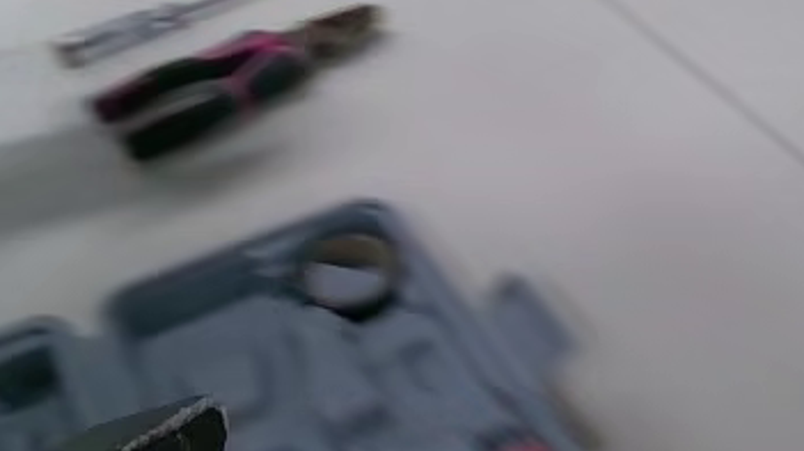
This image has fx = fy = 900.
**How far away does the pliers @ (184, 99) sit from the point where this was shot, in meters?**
About 0.431 m.

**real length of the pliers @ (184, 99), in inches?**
About 5.8 in.

